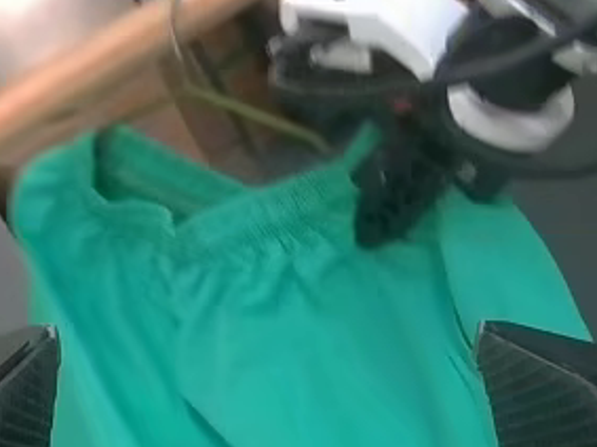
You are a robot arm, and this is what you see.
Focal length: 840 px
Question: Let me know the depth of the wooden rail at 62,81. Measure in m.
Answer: About 0.399 m

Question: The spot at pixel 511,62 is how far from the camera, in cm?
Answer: About 31.3 cm

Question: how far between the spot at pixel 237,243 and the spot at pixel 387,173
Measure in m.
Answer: About 0.087 m

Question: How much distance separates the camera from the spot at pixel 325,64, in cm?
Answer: About 35.1 cm

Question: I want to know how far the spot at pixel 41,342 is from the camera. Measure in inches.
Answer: About 3.7 in

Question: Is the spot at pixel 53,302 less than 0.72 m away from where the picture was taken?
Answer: Yes

